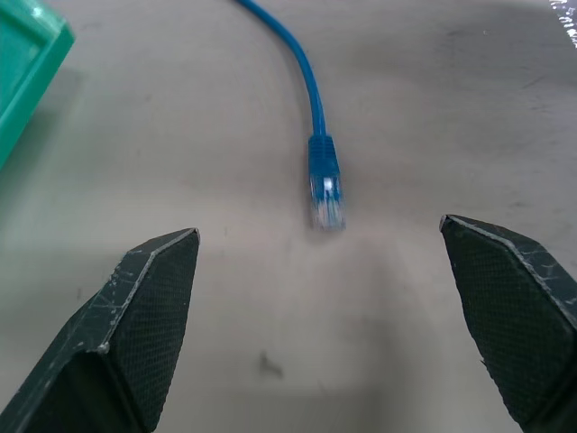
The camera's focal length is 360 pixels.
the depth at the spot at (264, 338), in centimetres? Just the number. 10.6
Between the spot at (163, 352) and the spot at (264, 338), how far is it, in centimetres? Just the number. 3.9
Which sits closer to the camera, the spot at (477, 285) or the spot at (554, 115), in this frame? spot at (477, 285)
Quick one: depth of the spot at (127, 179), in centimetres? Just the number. 13.4
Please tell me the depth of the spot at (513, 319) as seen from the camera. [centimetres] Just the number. 6.9
